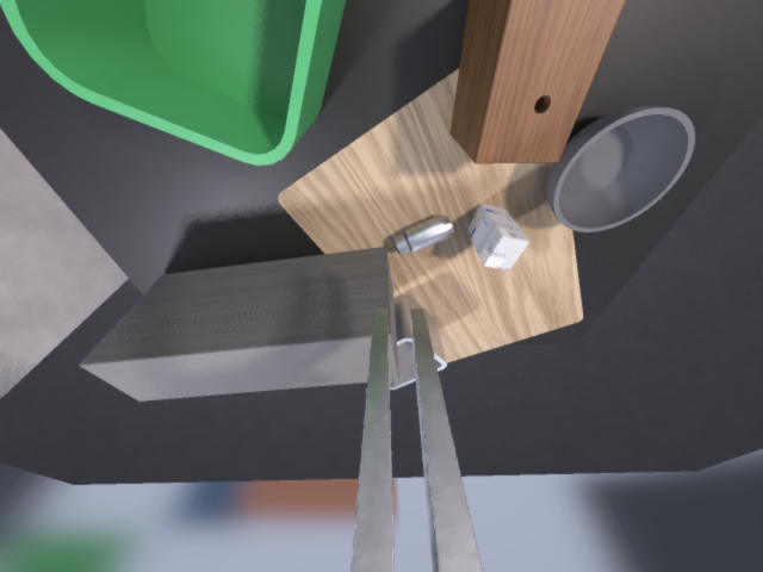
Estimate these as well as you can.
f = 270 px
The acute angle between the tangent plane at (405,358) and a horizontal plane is 90°.
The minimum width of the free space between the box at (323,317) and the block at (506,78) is 103 millimetres.
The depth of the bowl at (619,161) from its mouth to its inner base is 29 millimetres.
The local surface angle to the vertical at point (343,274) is 0°.
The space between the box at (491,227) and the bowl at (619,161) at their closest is 25 millimetres.
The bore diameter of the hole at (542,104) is 7 millimetres.
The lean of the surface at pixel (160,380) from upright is 90°.
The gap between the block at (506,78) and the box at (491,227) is 52 millimetres.
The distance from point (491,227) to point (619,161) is 106 millimetres.
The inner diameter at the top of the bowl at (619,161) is 74 millimetres.
